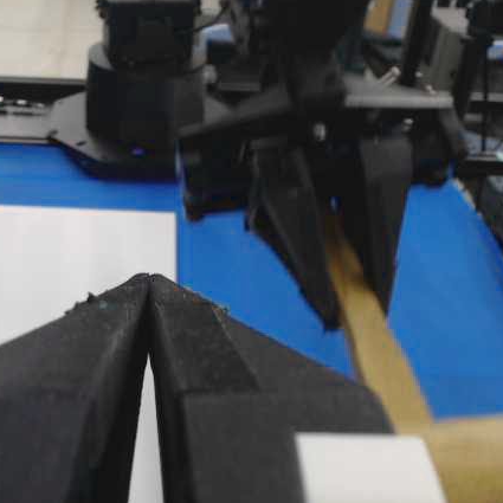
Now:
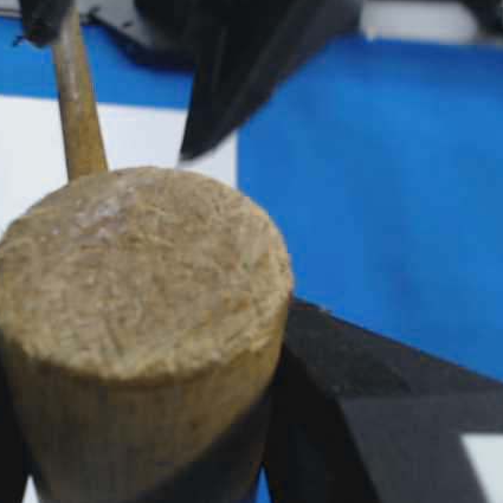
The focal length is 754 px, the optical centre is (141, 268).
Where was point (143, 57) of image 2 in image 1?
[96, 169]
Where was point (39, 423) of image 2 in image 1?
on the gripper
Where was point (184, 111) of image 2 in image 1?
[134, 211]
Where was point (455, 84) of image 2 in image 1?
hidden
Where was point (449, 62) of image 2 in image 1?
hidden
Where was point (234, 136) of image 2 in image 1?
[176, 228]
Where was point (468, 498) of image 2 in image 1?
on the gripper
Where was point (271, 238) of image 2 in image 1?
moved
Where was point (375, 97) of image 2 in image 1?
hidden
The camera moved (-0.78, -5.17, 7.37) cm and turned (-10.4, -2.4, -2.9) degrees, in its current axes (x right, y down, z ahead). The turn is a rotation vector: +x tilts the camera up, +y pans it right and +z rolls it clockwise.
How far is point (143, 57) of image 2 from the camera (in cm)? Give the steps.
Same point in image 1: (96, 169)
Lens distortion: small
Without the rotation = (96, 169) rotated by (10.4, 2.4, 2.9) degrees = (135, 24)
Disparity in y = 24 − 57 = -33 px
Pixels from centre = 24 − 268 = -244 px
Depth = (focal length × move down − pixels from centre × move ahead) ÷ disparity = (754 × (-5.17) − (-244) × 7.37) ÷ (-33) = (-3898.18 − (-1798.28)) ÷ (-33) = -2099.9 ÷ (-33) = 63.6 cm
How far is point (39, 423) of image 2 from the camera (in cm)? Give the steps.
Same point in image 1: it moves with the camera, so can't triangulate
Depth by eye ≈ 9.9 cm
